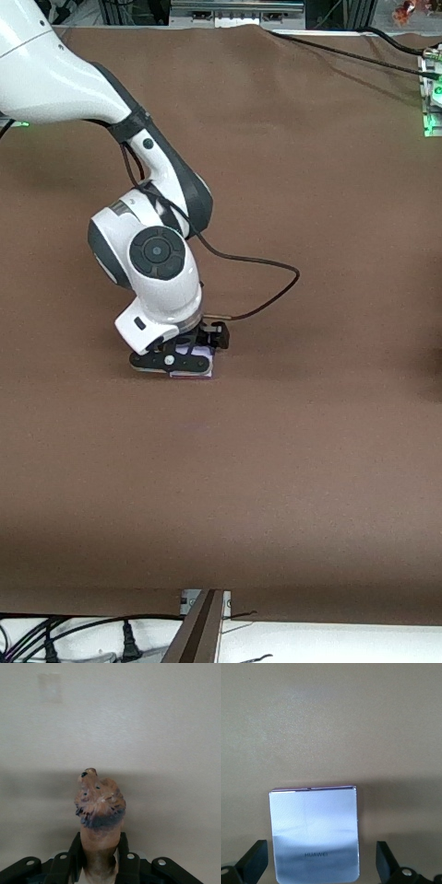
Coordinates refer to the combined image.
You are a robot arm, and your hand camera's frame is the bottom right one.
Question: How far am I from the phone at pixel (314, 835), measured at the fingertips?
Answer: 1.4 centimeters.

